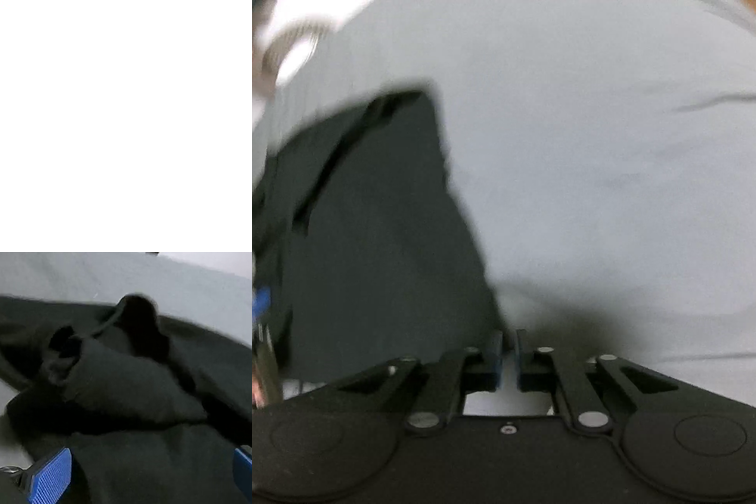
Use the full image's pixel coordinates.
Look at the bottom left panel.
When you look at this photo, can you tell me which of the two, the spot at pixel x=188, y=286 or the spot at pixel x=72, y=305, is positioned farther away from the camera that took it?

The spot at pixel x=188, y=286, it's more distant.

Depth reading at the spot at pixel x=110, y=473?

It's roughly 17.1 centimetres from the lens.

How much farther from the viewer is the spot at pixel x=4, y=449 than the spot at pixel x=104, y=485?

2.7 centimetres farther.

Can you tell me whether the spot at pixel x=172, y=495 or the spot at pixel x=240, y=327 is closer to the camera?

The closer one is the spot at pixel x=172, y=495.

